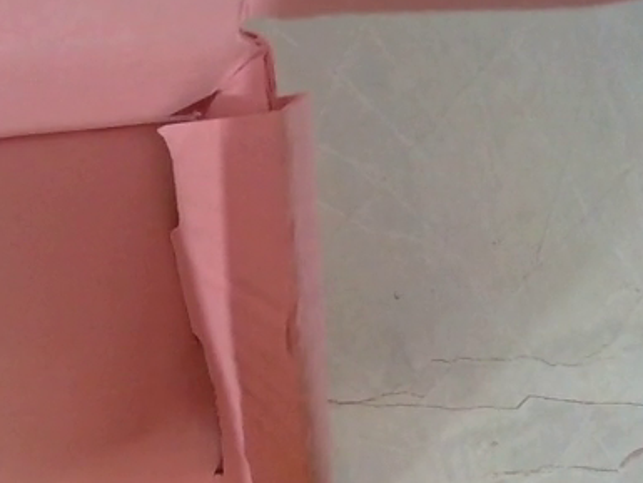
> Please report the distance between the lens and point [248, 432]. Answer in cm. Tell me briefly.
Point [248, 432] appears at a camera distance of 9.5 cm.
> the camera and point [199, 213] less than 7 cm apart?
nope
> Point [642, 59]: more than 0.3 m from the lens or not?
nope
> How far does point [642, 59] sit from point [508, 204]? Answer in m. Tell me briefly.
The Euclidean distance from point [508, 204] to point [642, 59] measures 0.040 m.
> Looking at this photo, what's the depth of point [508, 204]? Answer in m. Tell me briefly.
From the lens, point [508, 204] is about 0.130 m away.
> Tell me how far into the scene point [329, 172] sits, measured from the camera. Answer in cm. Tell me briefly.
The camera sees point [329, 172] at a depth of 11.6 cm.
